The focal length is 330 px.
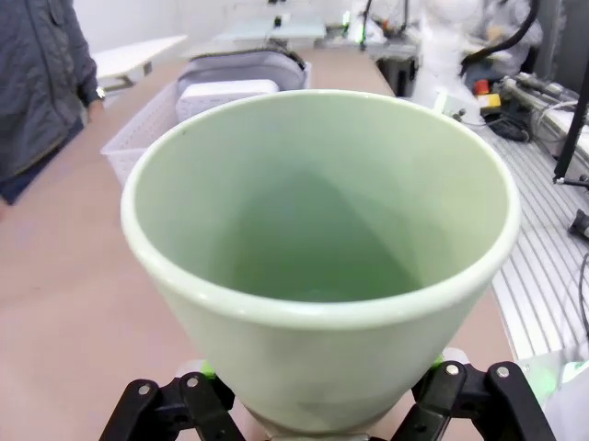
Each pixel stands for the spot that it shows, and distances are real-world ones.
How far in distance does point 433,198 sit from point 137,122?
0.36m

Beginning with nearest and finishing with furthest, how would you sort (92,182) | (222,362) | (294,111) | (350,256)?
(222,362) < (294,111) < (350,256) < (92,182)

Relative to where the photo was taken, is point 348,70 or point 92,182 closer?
point 92,182

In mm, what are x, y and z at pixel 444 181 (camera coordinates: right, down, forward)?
(46, -14, 95)

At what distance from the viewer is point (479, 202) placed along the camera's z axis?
8.1cm

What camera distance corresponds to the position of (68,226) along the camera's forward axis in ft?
1.08

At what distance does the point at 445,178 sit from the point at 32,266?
387mm

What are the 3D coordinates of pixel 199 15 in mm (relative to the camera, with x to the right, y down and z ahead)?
(-987, -2185, 2873)

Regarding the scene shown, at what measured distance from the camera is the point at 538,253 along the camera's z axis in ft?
1.52

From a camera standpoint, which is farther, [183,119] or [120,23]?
[120,23]

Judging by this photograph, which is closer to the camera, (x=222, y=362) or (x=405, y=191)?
(x=222, y=362)

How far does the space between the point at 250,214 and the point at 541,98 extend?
108.2 cm

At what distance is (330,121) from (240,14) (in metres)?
3.55

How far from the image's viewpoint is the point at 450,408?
77 mm

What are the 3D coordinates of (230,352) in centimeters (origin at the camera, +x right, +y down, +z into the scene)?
(-1.3, 2.6, 6.4)

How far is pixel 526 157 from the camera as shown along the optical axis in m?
0.70

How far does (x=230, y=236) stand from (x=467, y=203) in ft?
0.26

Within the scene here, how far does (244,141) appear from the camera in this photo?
0.10m

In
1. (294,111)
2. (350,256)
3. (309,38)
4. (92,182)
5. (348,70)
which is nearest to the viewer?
(294,111)

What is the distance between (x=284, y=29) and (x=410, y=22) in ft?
3.44

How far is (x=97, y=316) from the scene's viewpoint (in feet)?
0.80

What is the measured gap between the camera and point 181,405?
89mm

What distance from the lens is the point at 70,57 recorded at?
504 mm
